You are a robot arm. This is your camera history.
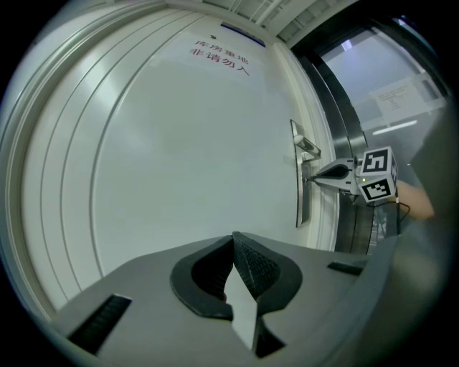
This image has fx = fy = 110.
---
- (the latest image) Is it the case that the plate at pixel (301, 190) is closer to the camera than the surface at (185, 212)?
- No.
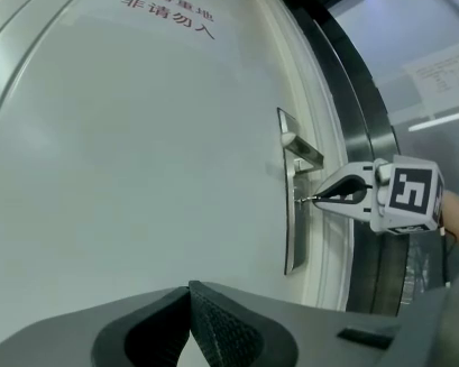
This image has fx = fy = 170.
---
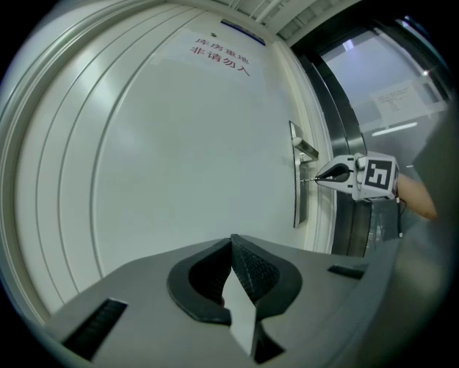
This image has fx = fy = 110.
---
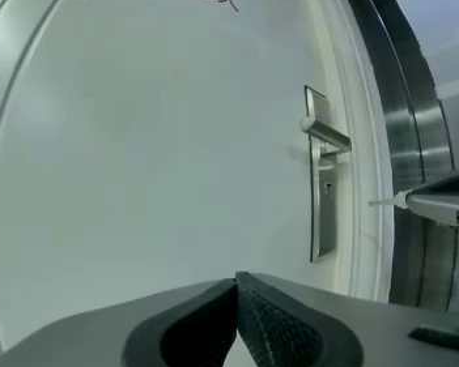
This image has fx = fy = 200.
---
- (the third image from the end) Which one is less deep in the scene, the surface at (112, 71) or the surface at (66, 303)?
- The surface at (66, 303).
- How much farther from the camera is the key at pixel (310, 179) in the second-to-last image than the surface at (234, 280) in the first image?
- 13.7 centimetres.
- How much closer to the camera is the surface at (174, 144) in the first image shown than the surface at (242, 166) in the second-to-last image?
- 6.1 centimetres.
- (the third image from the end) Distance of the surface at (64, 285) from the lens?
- 8.8 centimetres.
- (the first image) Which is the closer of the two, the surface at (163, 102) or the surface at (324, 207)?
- The surface at (163, 102).
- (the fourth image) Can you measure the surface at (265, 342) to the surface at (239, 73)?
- 31.3 centimetres.
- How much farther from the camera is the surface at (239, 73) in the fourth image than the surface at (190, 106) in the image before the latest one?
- 10.4 centimetres.
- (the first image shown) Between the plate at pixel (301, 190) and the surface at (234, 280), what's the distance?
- 27.8 centimetres.
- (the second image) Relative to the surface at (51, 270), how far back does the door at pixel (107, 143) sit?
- 5.7 centimetres.
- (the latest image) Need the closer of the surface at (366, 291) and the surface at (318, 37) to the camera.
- The surface at (366, 291).
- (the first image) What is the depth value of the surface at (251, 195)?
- 20.4 centimetres.
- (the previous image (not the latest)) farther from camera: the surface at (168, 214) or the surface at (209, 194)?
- The surface at (209, 194).
